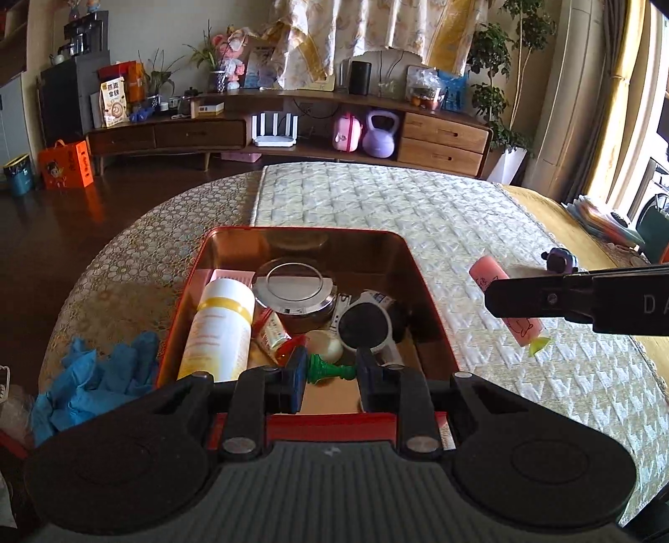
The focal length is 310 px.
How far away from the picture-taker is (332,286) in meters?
0.271

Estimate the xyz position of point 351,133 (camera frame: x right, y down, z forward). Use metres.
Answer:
(0.108, -0.769, 1.530)

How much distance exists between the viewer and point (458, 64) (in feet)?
4.371

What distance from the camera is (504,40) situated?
1145mm

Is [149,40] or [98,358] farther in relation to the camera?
[149,40]

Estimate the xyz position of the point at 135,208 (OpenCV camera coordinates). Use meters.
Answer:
(-0.989, -0.355, 1.340)

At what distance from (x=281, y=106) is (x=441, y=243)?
1543mm

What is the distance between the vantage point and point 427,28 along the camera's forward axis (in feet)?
4.110

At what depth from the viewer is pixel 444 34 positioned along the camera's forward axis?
1290 millimetres

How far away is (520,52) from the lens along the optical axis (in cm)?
117.8

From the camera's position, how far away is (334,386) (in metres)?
0.225

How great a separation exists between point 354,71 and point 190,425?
6.206 feet

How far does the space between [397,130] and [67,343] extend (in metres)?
1.683

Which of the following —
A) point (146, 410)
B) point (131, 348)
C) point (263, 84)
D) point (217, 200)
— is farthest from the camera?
point (263, 84)

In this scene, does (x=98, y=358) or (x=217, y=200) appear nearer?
(x=98, y=358)

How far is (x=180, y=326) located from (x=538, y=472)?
20.6 centimetres

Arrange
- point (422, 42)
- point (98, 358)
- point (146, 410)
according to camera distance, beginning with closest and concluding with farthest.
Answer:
point (146, 410), point (98, 358), point (422, 42)

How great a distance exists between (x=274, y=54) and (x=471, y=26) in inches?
44.75

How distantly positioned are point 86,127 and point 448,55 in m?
2.275

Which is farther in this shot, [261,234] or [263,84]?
[263,84]

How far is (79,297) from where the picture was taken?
268 millimetres

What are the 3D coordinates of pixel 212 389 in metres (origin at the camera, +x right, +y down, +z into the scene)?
(-0.037, 0.035, 0.089)

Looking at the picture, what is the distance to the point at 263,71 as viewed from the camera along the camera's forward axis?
5.003 ft
